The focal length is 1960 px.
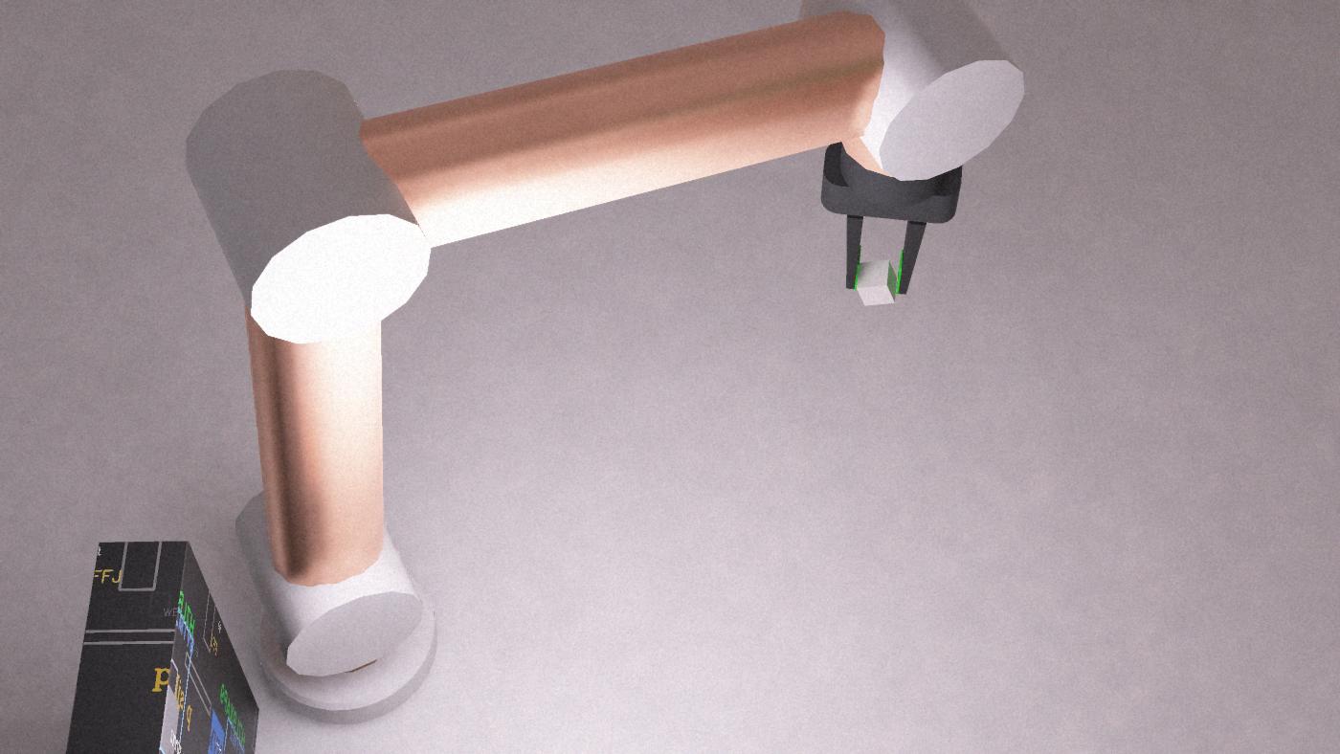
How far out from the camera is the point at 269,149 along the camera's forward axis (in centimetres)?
107.1

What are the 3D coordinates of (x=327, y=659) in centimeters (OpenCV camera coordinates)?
(-24.9, 20.6, 143.1)

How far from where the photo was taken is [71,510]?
1618 mm

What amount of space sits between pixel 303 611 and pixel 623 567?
1.000 ft

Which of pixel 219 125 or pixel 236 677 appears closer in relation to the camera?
pixel 219 125

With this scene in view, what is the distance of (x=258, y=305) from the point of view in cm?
107.2

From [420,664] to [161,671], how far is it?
11.91 inches

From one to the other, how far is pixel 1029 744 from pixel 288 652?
1.860 ft

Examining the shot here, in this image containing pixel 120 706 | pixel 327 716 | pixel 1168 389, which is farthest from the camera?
pixel 1168 389

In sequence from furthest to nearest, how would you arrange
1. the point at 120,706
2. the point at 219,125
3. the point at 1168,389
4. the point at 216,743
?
the point at 1168,389
the point at 216,743
the point at 120,706
the point at 219,125

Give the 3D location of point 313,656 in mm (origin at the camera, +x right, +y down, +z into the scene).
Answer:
(-257, 202, 1417)

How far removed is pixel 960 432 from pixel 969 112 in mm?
480

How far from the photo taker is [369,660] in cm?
146.2

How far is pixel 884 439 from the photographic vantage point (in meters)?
1.660

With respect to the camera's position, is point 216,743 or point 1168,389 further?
point 1168,389

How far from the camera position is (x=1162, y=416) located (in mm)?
1675

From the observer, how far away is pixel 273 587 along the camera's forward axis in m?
1.406

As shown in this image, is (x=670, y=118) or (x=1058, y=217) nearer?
(x=670, y=118)

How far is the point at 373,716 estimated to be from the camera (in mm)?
1511

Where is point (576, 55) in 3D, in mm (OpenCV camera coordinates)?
(-90, -310, 1893)

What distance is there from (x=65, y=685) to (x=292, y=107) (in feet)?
2.127

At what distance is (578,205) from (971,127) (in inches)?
10.58

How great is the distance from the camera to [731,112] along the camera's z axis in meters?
1.175
